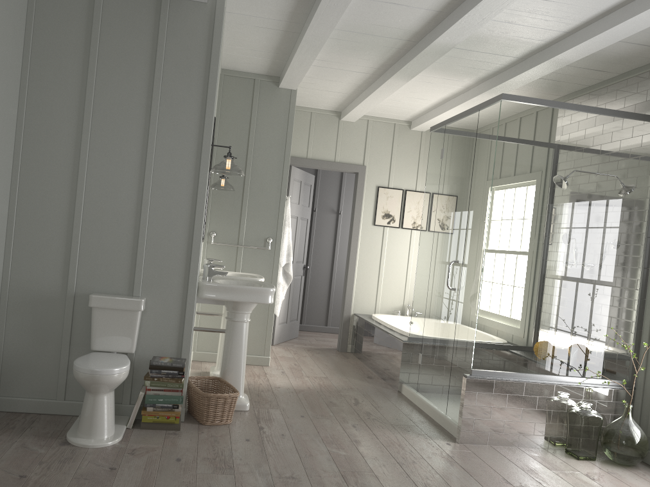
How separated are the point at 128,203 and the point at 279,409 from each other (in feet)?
6.00

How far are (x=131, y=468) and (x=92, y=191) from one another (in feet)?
5.48

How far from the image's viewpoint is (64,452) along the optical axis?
2.89m

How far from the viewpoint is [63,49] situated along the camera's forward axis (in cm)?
341

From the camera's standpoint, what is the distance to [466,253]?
13.6 ft

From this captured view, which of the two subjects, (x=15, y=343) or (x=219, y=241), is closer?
(x=15, y=343)

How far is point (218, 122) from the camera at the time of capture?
5326mm

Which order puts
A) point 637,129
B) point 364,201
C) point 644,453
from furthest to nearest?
1. point 364,201
2. point 637,129
3. point 644,453

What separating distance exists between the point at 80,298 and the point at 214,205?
2.07 metres

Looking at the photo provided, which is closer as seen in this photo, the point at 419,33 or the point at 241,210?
the point at 419,33

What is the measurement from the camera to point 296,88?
17.8 ft

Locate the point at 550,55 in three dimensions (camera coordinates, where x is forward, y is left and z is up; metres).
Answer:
(4.10, -1.57, 1.31)

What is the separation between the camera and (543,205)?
3978 millimetres

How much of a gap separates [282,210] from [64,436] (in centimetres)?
295

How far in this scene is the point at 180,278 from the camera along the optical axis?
3577mm

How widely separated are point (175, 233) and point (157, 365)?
831mm

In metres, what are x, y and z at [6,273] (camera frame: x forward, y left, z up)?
(3.36, 1.95, -0.18)

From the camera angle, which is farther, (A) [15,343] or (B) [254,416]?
(B) [254,416]

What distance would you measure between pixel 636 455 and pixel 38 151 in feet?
13.8

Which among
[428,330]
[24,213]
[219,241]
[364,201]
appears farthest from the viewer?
[364,201]

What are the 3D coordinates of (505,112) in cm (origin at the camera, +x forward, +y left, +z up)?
(391, -120, 88)

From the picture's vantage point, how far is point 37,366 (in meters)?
3.41

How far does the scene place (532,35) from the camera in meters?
3.95
